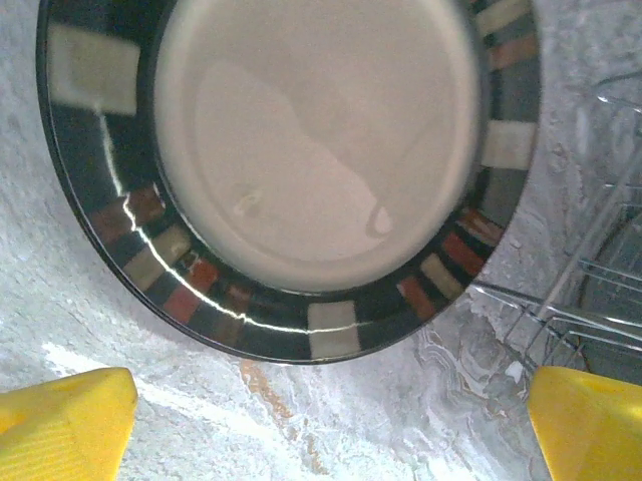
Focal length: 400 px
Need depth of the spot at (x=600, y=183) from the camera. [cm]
roughly 29.2cm
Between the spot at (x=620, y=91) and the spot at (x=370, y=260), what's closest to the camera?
the spot at (x=370, y=260)
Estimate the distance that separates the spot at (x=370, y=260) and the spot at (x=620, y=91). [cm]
roughly 23.2cm
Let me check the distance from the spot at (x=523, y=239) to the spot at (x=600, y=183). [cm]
roughly 8.5cm
